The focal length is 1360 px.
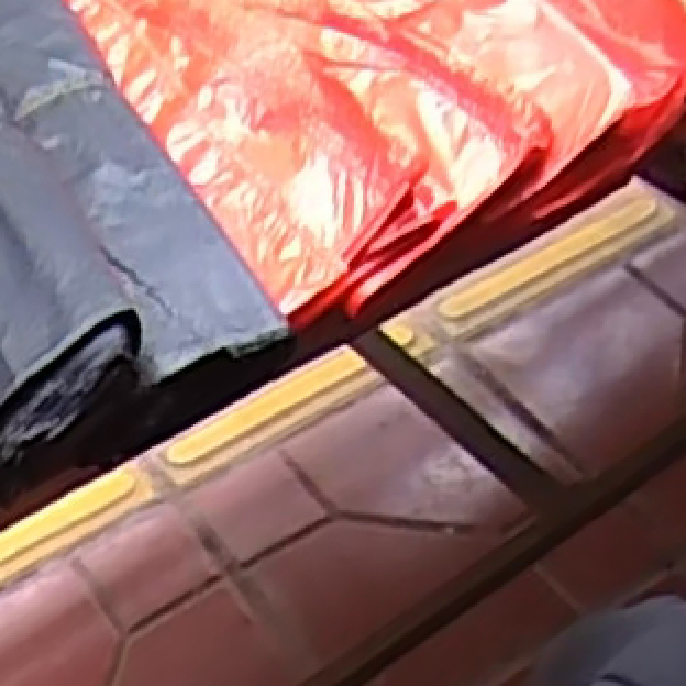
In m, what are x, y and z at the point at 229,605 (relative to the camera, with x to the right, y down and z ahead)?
(-0.096, 0.222, 1.136)

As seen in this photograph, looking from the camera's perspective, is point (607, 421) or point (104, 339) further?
point (607, 421)

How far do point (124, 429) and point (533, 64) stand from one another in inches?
10.50

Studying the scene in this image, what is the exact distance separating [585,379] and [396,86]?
778 mm

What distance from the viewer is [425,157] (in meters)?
0.58

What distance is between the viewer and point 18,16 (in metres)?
0.66

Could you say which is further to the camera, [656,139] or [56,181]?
[656,139]

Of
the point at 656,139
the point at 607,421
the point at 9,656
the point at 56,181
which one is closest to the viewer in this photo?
the point at 56,181

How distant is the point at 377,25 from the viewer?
0.67 meters

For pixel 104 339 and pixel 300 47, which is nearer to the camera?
pixel 104 339

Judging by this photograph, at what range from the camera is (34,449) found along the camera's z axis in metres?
0.48

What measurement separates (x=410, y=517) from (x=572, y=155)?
0.66 m

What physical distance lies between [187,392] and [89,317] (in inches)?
2.15

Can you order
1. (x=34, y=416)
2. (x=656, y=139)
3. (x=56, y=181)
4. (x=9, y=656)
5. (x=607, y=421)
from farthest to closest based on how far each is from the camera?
(x=607, y=421), (x=9, y=656), (x=656, y=139), (x=56, y=181), (x=34, y=416)

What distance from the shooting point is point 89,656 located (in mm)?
1115

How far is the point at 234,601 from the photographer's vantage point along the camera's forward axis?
1.14 m

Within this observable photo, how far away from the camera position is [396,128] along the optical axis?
1.986ft

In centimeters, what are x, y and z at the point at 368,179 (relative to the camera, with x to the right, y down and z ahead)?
(1.0, -6.8, 57.7)

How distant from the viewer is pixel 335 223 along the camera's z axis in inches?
22.74

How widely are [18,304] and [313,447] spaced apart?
0.77 meters

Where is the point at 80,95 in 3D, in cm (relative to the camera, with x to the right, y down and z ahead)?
(-11.8, -11.0, 61.5)

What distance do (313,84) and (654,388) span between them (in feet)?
2.81

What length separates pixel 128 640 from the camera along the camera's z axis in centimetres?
111.3
